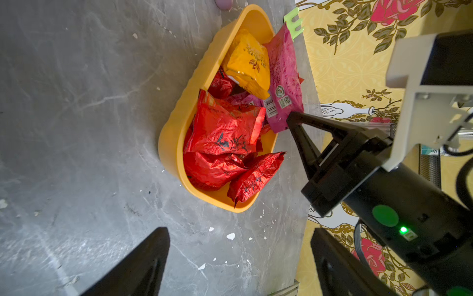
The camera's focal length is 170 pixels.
Can you estimate how long the red tea bag located at 263,168 is?
(1) 3.2 inches
(2) 5.1 inches
1
Let me know the depth of the red tea bag located at 263,168.
(1) 5.2 inches
(2) 8.5 inches
2
Do you know how wide the red tea bag located at 263,168 is?
(1) 2.2 inches
(2) 7.6 inches
(3) 4.1 inches
(4) 1.2 inches
4
